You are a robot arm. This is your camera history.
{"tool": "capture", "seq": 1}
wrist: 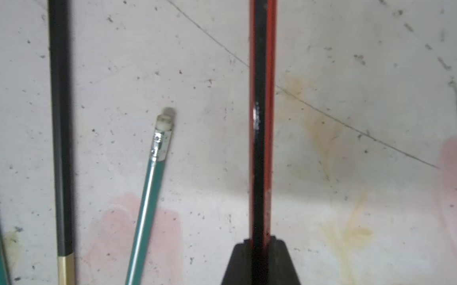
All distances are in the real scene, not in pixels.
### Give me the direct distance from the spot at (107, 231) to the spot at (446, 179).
173 mm.

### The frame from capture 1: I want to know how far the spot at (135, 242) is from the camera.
152 mm.

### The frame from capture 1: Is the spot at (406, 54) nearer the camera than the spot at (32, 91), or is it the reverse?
The spot at (406, 54).

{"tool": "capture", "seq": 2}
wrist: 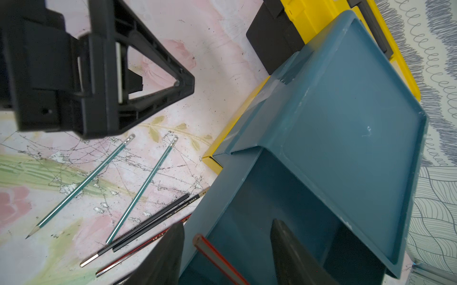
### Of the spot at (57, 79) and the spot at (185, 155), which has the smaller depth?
The spot at (57, 79).

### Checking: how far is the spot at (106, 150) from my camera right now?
273 mm.

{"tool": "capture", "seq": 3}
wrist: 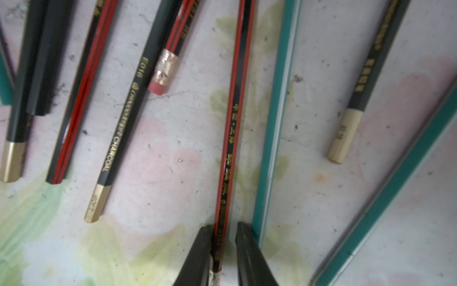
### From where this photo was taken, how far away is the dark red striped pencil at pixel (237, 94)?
82 mm.

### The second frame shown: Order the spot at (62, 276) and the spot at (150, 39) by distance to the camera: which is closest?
The spot at (150, 39).

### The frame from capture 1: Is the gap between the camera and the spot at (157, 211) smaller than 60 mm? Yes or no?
No.

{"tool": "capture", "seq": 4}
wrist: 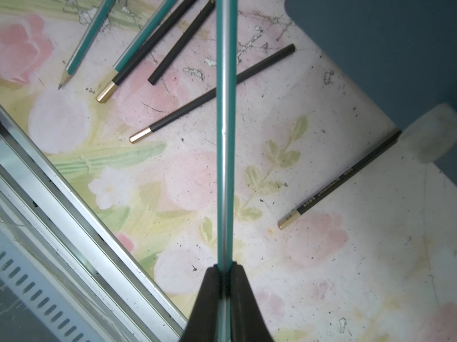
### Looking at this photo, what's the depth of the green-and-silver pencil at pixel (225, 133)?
73 mm.

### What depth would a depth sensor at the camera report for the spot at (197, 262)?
213 mm.

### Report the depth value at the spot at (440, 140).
87 mm.

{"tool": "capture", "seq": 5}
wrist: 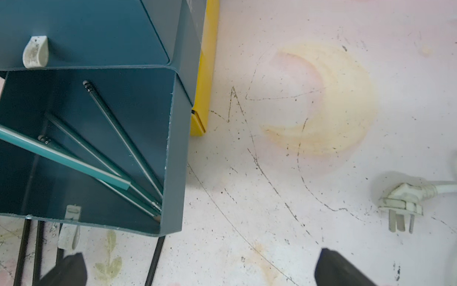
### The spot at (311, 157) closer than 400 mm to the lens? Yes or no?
Yes.

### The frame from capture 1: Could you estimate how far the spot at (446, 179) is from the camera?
120 mm.

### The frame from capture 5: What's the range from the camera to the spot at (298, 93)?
339 mm.

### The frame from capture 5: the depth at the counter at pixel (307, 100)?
334 mm.

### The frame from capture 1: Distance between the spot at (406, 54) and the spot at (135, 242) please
158 mm.

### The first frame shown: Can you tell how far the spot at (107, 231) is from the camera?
156 mm.

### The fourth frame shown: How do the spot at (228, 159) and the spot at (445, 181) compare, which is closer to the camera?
The spot at (228, 159).

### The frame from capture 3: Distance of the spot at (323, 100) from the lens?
85 mm.

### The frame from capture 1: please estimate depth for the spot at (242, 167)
134 mm.

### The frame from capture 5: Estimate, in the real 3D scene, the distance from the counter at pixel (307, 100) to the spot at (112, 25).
257 mm.

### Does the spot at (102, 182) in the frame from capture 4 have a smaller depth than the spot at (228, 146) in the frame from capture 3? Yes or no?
No.

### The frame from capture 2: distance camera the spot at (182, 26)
356 mm.

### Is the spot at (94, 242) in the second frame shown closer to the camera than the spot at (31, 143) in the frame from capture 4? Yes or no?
No.

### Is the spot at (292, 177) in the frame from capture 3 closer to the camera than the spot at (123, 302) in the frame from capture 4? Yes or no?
Yes.

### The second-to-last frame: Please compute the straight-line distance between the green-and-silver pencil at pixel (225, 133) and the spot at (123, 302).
244 mm.

